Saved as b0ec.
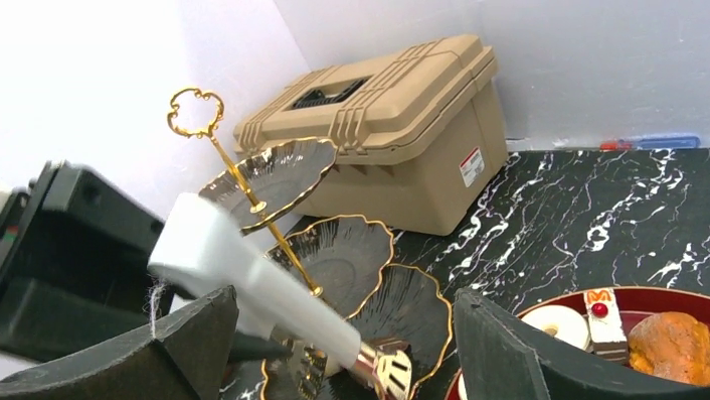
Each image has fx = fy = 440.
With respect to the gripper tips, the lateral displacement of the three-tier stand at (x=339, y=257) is 1.8 cm left.
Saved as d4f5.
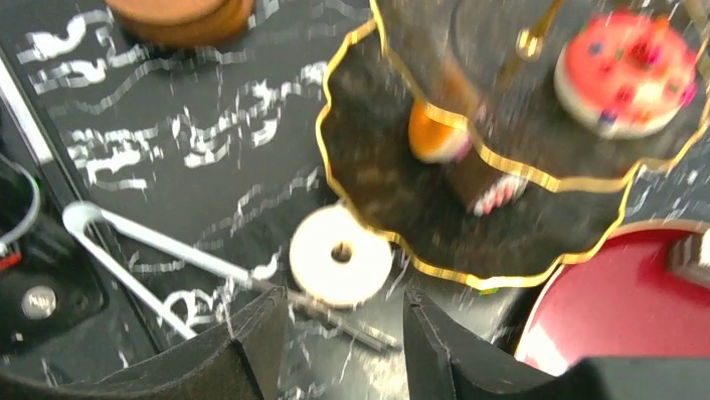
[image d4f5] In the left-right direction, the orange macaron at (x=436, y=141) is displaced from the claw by 6.3 cm right.
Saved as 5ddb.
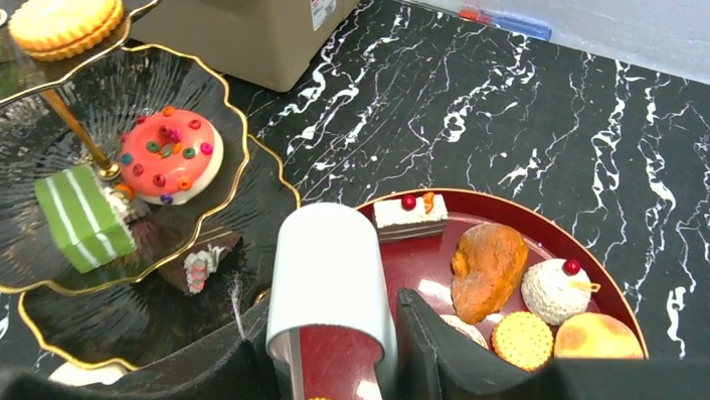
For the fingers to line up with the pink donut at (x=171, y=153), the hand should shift 11.4 cm left.
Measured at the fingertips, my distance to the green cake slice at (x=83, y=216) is 19.4 cm.
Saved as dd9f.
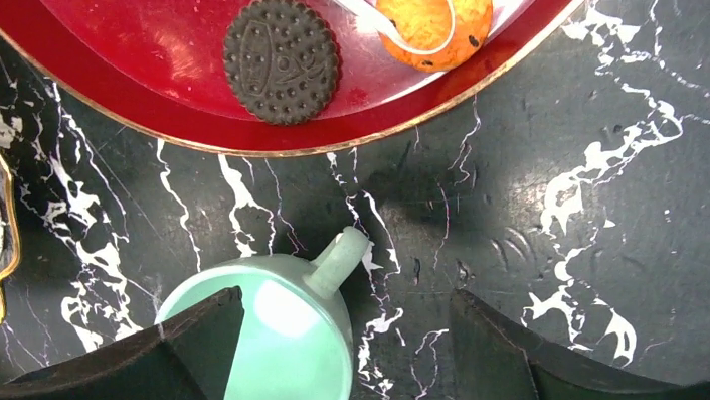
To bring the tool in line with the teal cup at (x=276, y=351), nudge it left.
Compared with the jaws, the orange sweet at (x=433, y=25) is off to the right.
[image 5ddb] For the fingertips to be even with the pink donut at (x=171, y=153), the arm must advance 14.3 cm.
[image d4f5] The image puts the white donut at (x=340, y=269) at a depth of 29.5 cm.
